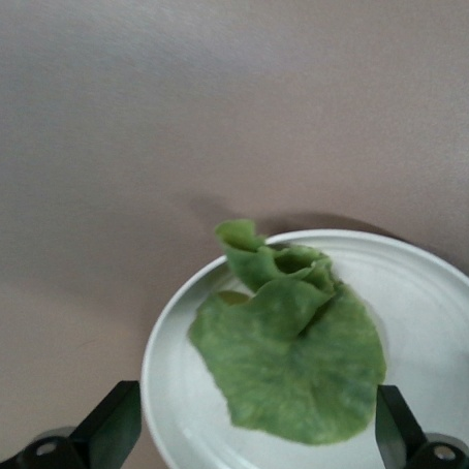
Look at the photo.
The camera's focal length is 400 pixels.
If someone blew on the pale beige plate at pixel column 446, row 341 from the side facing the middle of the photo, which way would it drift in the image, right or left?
right
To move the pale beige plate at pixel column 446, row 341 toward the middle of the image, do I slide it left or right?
left
